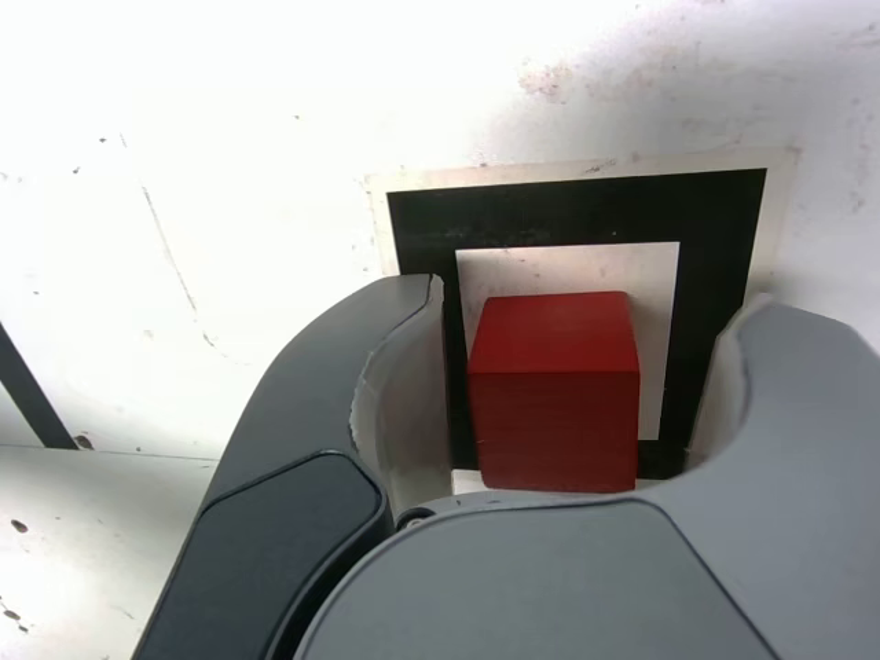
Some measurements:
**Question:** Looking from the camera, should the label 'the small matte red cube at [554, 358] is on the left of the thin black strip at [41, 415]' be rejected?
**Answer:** yes

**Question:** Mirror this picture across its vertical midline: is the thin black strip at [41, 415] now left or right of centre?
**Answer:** right

